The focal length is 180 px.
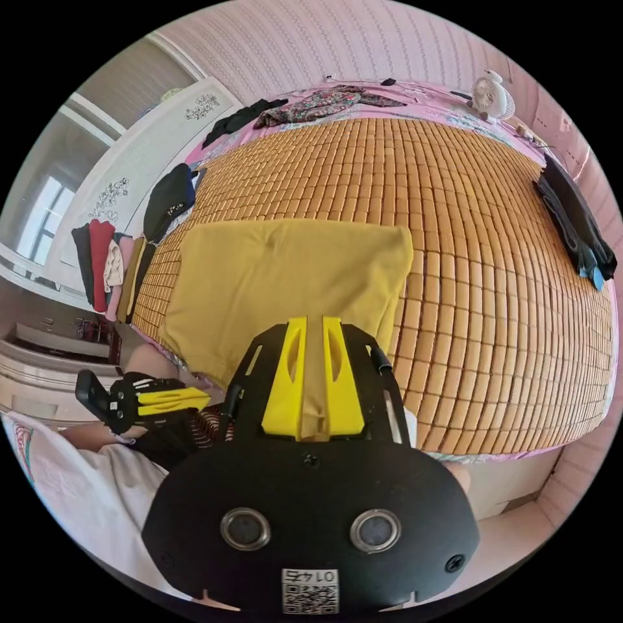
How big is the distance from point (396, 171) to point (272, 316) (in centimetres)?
36.9

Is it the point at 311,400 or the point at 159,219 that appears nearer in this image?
the point at 311,400

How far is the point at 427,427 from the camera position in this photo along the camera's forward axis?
17.5 cm

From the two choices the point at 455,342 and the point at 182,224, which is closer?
the point at 455,342

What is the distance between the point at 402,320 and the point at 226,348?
26.9cm

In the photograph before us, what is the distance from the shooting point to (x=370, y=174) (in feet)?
0.949

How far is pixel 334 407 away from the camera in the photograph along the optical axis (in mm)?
65

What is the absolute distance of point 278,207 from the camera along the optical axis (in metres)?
0.341

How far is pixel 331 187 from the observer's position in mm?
311

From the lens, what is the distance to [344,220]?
0.283 metres

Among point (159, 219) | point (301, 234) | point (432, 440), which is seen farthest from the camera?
point (159, 219)

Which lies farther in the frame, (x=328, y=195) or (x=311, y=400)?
(x=328, y=195)

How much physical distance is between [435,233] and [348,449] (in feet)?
0.984

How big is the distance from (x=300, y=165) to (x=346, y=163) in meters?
0.115

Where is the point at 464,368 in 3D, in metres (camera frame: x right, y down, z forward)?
(0.194, 0.066, 0.175)

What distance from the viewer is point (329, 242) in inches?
10.01

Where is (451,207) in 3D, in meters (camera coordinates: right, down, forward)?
(0.240, -0.186, 0.222)

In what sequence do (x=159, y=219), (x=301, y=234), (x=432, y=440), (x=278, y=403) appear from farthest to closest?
(x=159, y=219) → (x=301, y=234) → (x=432, y=440) → (x=278, y=403)

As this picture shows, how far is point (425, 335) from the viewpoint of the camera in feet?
0.661

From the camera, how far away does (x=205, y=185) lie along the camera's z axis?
0.505 m

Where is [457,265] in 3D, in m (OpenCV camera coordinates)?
(0.206, -0.072, 0.201)

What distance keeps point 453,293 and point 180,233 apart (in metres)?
0.708

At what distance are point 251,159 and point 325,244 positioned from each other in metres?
0.496
